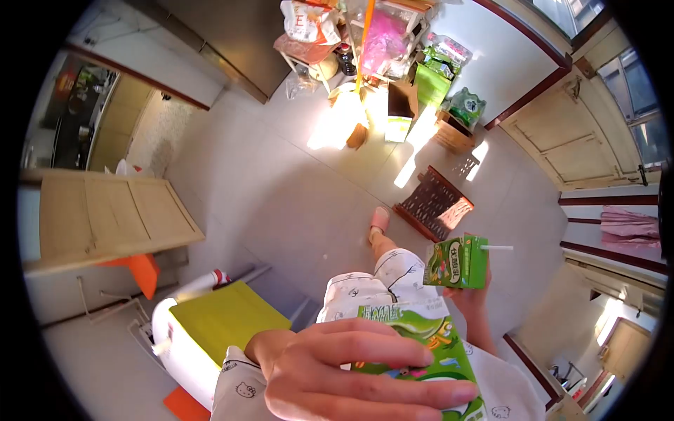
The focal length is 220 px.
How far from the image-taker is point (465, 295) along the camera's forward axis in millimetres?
250

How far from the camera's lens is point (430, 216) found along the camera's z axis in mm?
972

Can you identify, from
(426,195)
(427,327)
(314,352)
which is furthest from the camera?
(426,195)

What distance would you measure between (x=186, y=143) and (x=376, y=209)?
181.0 cm

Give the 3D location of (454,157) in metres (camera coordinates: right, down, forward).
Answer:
(0.673, -0.328, 1.194)

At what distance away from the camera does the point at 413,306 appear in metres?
0.137

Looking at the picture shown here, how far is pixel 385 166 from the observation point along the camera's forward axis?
50.05 inches

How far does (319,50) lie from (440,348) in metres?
1.196

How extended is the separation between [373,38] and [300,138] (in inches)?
35.30

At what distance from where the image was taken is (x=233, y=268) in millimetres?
1454

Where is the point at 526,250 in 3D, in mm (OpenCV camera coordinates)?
(1142, 257, 993)

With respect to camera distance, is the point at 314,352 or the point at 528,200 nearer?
the point at 314,352

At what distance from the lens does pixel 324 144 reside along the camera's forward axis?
1348 millimetres

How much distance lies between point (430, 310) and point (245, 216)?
1.587 metres

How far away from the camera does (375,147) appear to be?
126.7cm

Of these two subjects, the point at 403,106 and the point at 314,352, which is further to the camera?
the point at 403,106

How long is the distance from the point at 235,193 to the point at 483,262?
1.682 metres

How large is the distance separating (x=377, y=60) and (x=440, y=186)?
64.8 cm

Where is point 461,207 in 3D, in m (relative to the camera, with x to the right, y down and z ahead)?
(0.559, -0.013, 0.948)

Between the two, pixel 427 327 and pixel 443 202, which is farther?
pixel 443 202

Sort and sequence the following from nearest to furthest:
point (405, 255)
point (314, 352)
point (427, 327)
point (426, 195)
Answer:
point (314, 352) → point (427, 327) → point (405, 255) → point (426, 195)

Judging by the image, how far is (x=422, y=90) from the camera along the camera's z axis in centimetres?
108.6

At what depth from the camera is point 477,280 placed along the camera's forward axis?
8.52 inches
